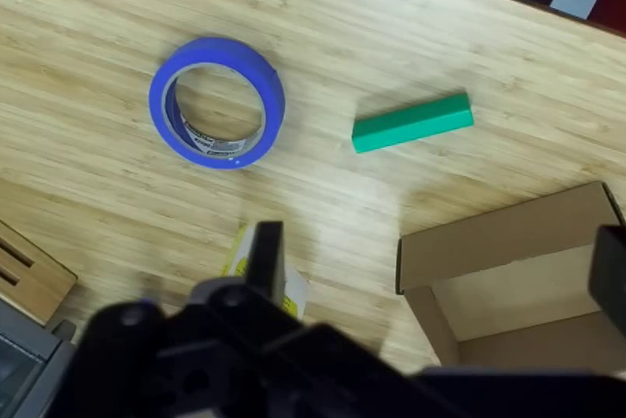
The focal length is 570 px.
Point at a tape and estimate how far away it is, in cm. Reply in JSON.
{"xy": [209, 51], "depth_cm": 41.1}
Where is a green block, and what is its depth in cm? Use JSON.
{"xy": [440, 115], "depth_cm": 41.5}
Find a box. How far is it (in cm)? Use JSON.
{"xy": [527, 243], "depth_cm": 42.6}
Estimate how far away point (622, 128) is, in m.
0.436
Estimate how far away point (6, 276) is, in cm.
52.7
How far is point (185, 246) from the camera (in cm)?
55.0
